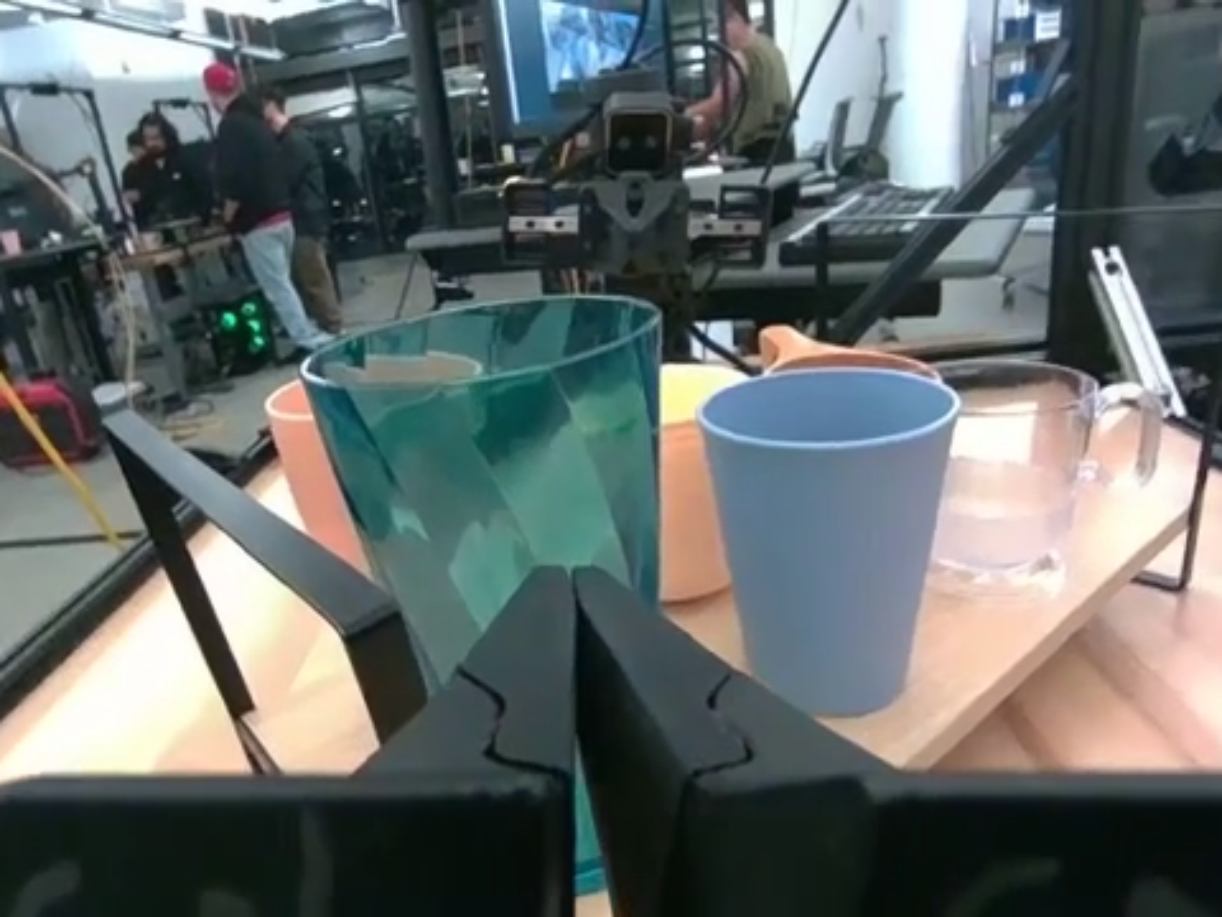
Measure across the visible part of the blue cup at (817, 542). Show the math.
Real size: about 6.4 cm
Endpoints: (724, 542), (930, 542)
Size in pixels = 930 - 724 = 206 px
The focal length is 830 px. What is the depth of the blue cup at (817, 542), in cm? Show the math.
Depth = focal length * real size / size in pixels = 830 * 6.4 / 206 = 25.8 cm
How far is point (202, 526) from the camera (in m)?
0.664
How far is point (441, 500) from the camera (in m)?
0.181
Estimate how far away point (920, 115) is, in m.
3.612
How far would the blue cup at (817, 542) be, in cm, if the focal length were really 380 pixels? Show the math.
Depth = focal length * real size / size in pixels = 380 * 6.4 / 206 = 11.8 cm
